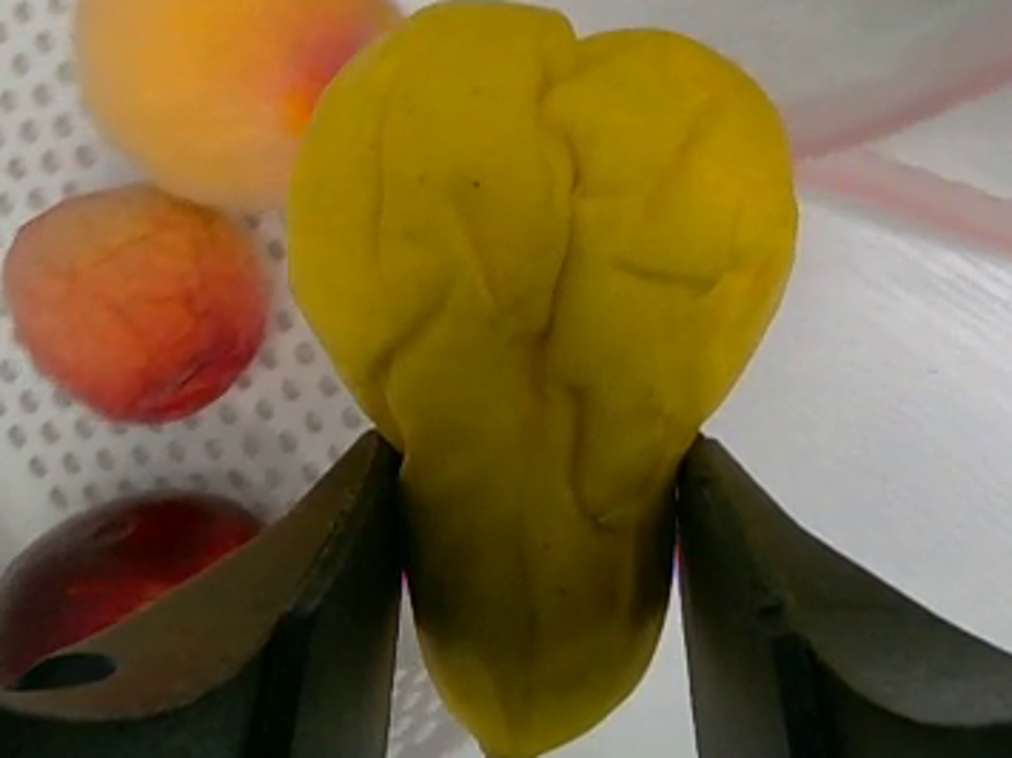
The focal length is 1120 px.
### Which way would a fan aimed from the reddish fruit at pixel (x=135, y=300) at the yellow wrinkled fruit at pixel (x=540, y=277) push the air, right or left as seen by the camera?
Right.

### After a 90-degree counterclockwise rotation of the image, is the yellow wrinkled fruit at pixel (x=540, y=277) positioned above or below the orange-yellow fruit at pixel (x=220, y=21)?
Above.

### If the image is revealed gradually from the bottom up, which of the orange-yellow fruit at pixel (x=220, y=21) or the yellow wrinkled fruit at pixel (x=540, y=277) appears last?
The orange-yellow fruit.

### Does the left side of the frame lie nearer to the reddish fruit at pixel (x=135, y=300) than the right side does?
Yes.

